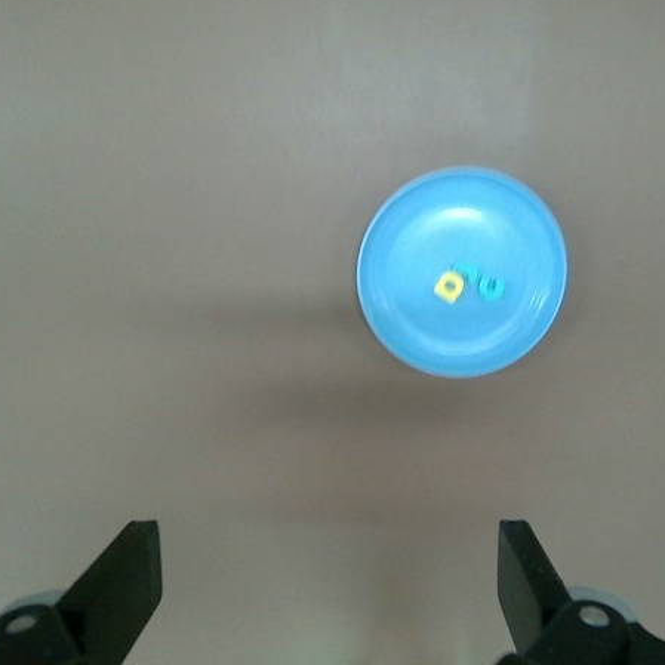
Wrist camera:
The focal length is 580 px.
Operator: The blue plate at (462,256) — left of the gripper or not? Answer in JSON.
Robot: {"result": false}
Operator: What's the remaining forward stroke to the blue plate at (462,256), in mm? Roughly is fine. Answer in JSON.
Robot: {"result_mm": 403}
